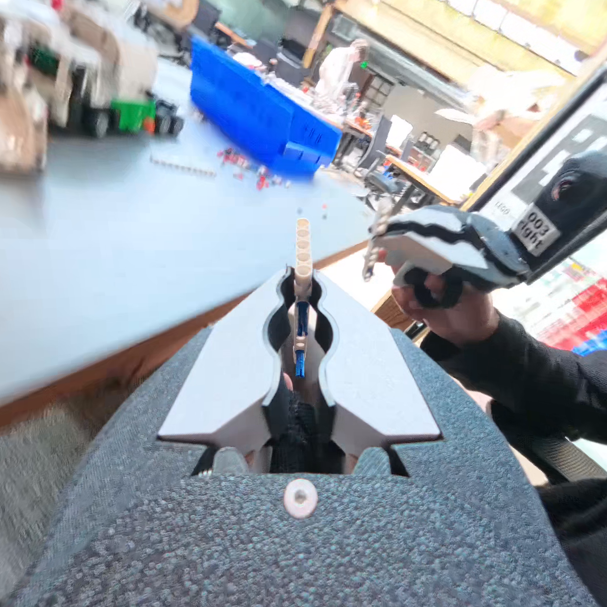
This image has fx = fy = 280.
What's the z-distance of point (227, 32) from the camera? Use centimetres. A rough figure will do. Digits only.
431
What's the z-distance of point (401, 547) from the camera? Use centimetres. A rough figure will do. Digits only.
4
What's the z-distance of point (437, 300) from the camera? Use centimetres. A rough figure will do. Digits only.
25
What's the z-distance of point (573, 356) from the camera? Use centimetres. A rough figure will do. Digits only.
36
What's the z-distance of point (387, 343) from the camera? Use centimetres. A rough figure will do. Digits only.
9
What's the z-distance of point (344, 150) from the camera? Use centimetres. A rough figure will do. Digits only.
481
